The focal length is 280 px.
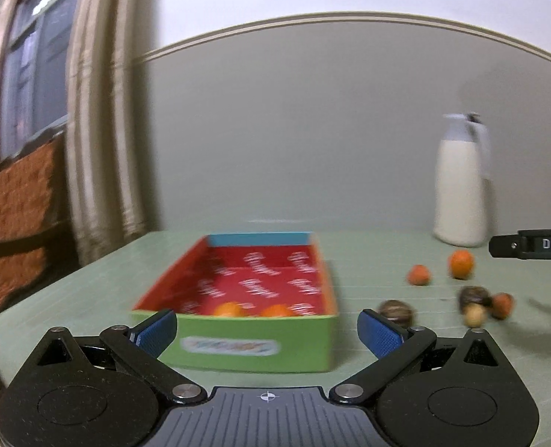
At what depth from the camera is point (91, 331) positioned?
10.03 inches

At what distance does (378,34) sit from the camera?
0.529 m

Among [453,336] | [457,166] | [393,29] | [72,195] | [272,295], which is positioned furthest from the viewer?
[72,195]

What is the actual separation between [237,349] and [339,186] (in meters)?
0.508

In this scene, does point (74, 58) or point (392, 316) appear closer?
point (392, 316)

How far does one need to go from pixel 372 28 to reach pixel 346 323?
666 mm

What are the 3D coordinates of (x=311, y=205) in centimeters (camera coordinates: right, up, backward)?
(8.5, 4.4, -66.4)

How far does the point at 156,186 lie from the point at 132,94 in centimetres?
31.5

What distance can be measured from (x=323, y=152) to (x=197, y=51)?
45.4 cm

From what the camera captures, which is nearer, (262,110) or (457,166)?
(457,166)

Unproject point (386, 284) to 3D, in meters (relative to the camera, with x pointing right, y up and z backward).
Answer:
(0.155, -0.083, -0.358)

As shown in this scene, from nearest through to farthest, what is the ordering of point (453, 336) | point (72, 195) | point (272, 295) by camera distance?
1. point (453, 336)
2. point (272, 295)
3. point (72, 195)

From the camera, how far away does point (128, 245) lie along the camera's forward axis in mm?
603

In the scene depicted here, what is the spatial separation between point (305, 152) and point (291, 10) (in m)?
0.406

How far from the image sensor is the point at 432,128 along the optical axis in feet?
1.812

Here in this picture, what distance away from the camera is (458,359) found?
6.3cm

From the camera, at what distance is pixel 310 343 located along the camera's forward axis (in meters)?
0.198

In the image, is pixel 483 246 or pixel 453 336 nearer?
pixel 453 336

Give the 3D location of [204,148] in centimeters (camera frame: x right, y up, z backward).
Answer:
(-18.6, 19.9, -69.9)

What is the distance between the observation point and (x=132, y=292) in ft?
1.179

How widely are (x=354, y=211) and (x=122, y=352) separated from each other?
62.2 centimetres

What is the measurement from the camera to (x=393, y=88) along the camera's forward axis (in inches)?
21.88

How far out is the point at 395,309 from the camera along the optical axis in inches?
9.97
